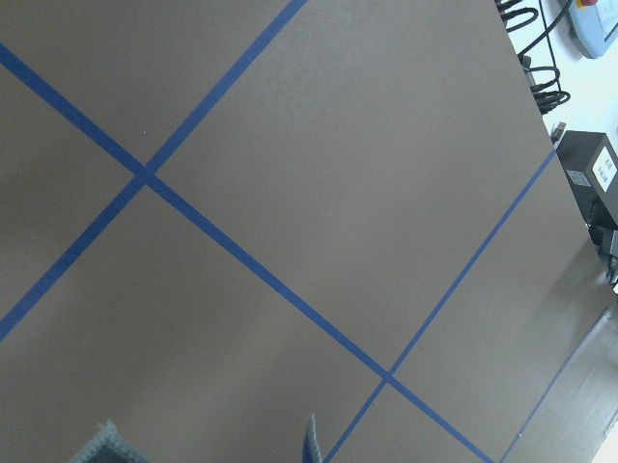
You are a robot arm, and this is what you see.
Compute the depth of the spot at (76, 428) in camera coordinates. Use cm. Depth: 37.6 cm.
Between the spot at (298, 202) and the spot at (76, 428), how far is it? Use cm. Best guess: 27.6 cm.
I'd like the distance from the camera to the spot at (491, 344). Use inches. Approximately 26.7 in.
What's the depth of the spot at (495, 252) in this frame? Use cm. About 62.5 cm.
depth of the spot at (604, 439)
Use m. It's 1.047 m away.
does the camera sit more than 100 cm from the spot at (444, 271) no
